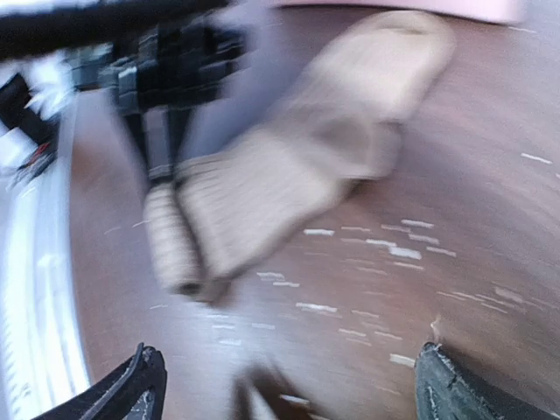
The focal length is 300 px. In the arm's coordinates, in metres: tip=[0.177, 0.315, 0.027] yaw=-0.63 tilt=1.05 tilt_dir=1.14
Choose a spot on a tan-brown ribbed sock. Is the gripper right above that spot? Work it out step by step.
Tan-brown ribbed sock: at (329, 136)
Where the gripper would land: (307, 369)
Offset right in the picture ≈ 0.021 m
Offset up in the picture ≈ 0.124 m
Picture right, in the arm's axes = (cos(yaw), sin(yaw)) = (cos(-0.63), sin(-0.63)) = (0.808, -0.589)
Picture up, in the arm's axes = (-sin(yaw), cos(yaw)) = (0.589, 0.808)
Move = offset right × picture right + offset up × picture up = 0.021 × (0.808, -0.589) + 0.124 × (0.589, 0.808) = (0.090, 0.088) m
Goal = tip + move = (0.177, 0.315) + (0.090, 0.088) = (0.267, 0.403) m
Length of the move = √(0.090² + 0.088²) = 0.126 m
Lined up (within 0.02 m)? 0.126 ≥ 0.02, so no
